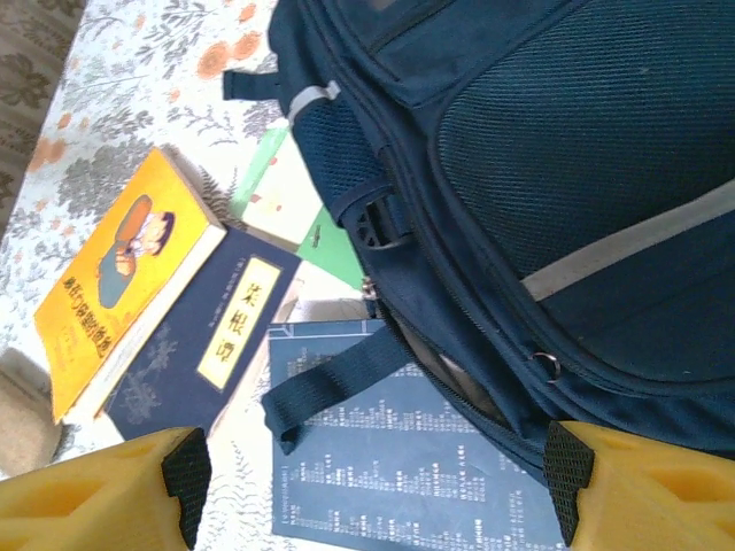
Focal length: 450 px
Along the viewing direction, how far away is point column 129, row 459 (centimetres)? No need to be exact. roughly 7cm
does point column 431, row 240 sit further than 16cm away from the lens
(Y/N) Y
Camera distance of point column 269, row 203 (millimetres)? roughly 348mm
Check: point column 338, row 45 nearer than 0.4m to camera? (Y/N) Y
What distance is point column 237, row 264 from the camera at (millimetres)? roughly 335mm
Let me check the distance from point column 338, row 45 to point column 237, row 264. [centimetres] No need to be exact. roughly 17cm
